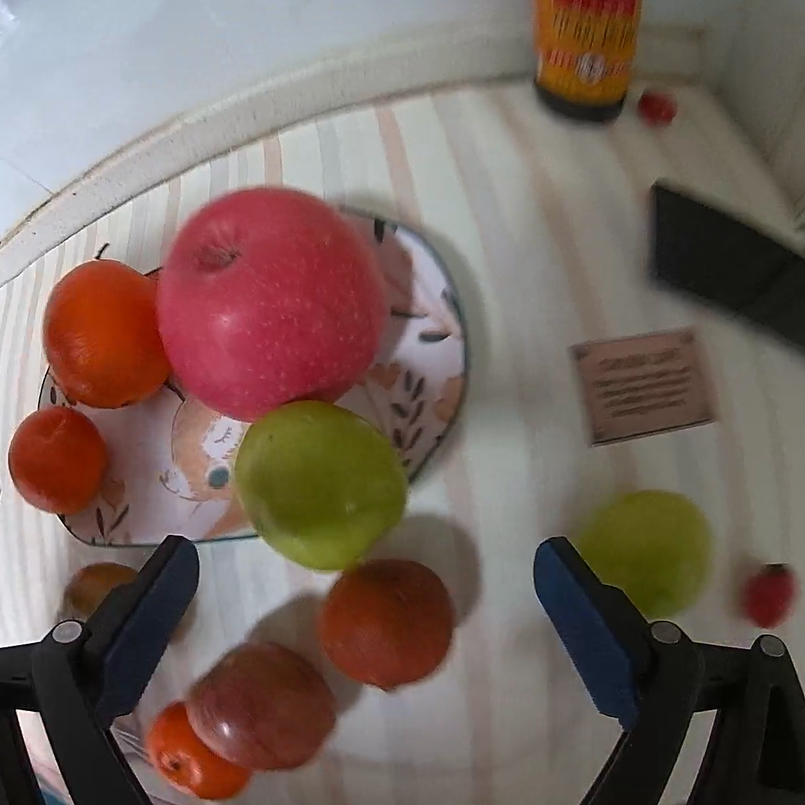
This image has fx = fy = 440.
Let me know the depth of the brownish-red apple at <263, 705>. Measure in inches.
5.7 in
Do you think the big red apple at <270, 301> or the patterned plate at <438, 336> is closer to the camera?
the big red apple
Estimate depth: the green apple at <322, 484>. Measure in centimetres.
12.9 cm
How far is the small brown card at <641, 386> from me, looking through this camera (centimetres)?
17.8 cm
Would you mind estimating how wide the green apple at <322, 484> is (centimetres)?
5.5 cm
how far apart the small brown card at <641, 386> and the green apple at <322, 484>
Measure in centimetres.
15.5 cm
